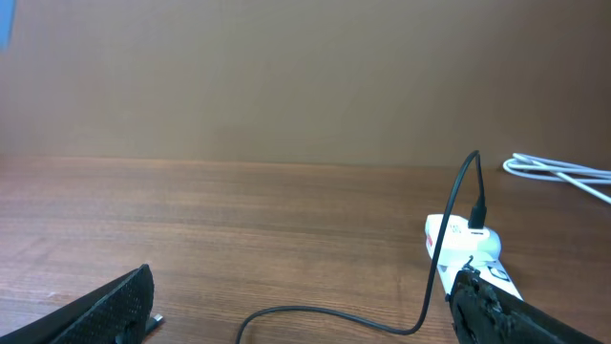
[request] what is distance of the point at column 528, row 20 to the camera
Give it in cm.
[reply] 50.3
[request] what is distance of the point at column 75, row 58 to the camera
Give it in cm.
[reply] 61.7
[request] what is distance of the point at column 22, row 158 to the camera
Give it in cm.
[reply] 71.6
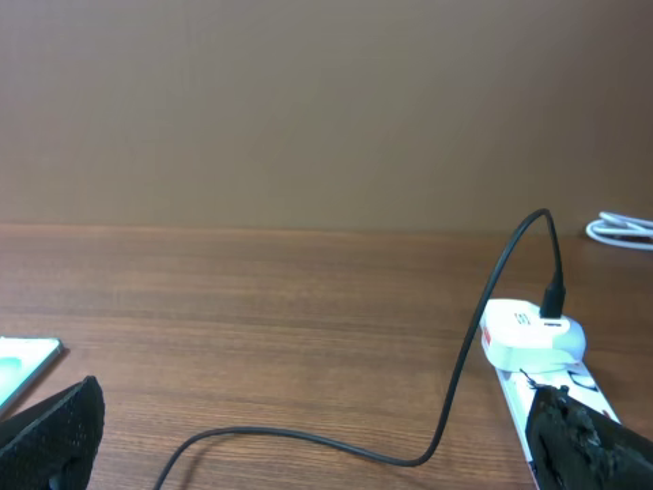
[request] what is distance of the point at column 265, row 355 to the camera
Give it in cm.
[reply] 39.6
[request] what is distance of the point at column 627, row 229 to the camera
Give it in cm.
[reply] 60.5
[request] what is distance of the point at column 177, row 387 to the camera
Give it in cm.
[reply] 36.0
